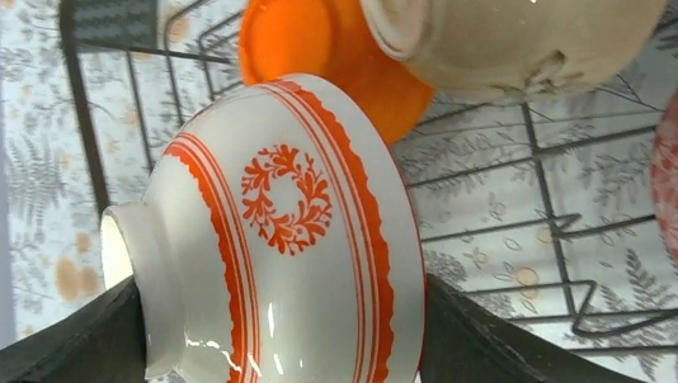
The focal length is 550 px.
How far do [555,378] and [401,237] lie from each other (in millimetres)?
58

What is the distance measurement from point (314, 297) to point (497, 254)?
0.631 ft

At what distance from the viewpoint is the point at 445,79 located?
0.202 m

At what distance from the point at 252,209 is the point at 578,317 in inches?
8.37

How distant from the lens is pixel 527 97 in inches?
8.10

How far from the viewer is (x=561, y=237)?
0.281 metres

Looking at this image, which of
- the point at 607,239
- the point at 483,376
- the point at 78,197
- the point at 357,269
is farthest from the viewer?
the point at 78,197

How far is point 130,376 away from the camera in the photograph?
0.391 feet

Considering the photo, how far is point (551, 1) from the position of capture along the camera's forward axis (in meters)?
0.170

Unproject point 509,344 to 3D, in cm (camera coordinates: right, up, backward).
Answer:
(2.9, -2.6, -9.5)

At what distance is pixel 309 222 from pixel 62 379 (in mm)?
63

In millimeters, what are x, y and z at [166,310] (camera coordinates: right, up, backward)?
(-43, -29, -131)

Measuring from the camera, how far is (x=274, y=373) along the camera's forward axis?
131mm

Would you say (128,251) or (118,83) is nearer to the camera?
(128,251)

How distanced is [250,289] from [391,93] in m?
0.162

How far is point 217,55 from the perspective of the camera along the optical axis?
392 mm

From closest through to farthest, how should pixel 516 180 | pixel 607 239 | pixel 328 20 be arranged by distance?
pixel 328 20 < pixel 607 239 < pixel 516 180

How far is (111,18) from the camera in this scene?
17.31 inches

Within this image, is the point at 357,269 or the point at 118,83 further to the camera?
the point at 118,83

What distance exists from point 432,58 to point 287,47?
9.2 cm

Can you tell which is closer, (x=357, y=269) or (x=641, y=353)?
(x=357, y=269)

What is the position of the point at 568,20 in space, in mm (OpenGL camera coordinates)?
(68, 51, -174)

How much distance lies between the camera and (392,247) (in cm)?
13.1
